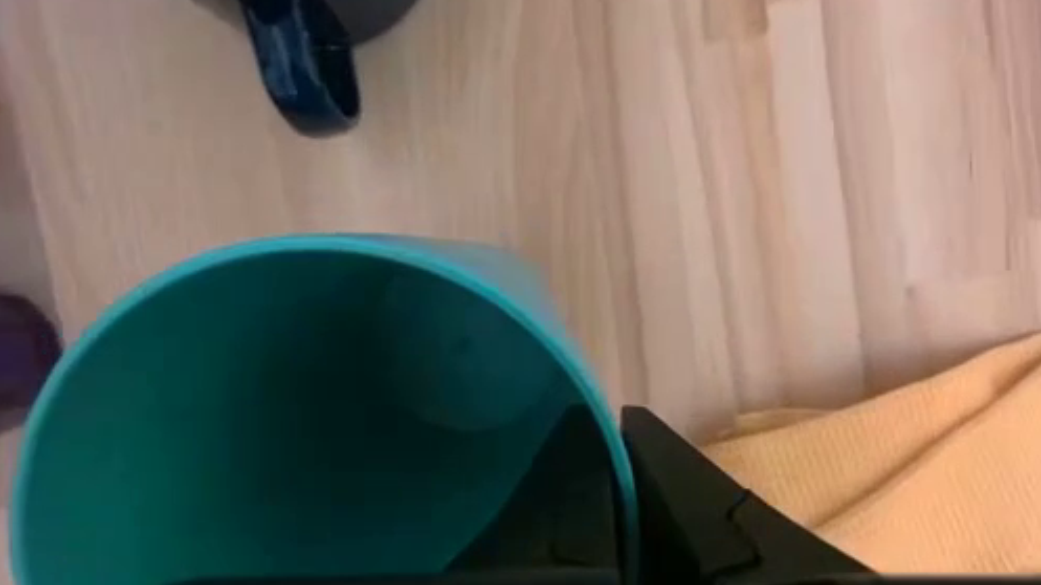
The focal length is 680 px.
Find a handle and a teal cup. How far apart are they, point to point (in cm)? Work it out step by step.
Handle: at (302, 42), depth ≈ 16.9 cm
Teal cup: at (298, 409), depth ≈ 15.0 cm
Gap across the image ≈ 8.9 cm
Depth gap = 16.9 − 15.0 = 1.9 cm
Distance = √(gap across the image² + depth gap²) = √(8.9² + 1.9²) = 9.1 cm
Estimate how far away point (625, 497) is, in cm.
8.2
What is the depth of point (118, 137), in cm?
24.2
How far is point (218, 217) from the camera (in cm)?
24.5
